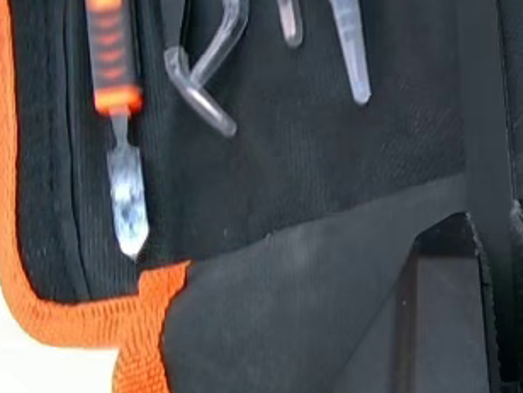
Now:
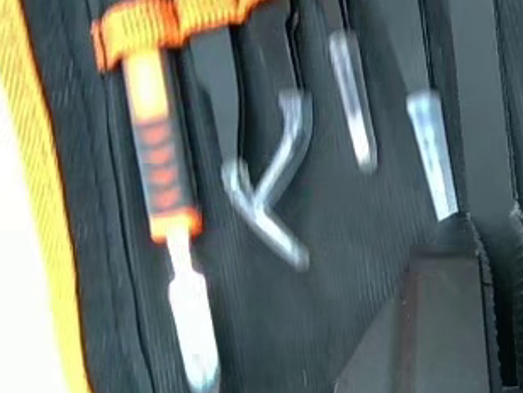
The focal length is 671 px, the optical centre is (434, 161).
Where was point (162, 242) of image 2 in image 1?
[103, 114]
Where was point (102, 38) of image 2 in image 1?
out of view
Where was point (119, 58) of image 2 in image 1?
out of view
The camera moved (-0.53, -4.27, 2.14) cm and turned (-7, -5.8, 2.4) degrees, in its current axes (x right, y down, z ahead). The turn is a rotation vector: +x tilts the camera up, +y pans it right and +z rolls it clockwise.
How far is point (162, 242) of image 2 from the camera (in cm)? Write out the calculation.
Same point in image 1: (103, 114)
Lens distortion: small
With the camera's turn undone = (103, 114) rotated by (7, 5.8, -2.4) degrees = (176, 47)
Disparity in y = 47 - 242 = -195 px
Pixels from centre = 47 - 161 = -114 px
Depth = (focal length * move down - pixels from centre * move ahead) / disparity = (671 * (-4.27) - (-114) * 2.14) / (-195) = (-2865.17 - (-243.96)) / (-195) = -2621.21 / (-195) = 13.4 cm
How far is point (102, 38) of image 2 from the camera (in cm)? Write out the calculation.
Same point in image 1: out of view, so can't triangulate
Depth: about 14.2 cm
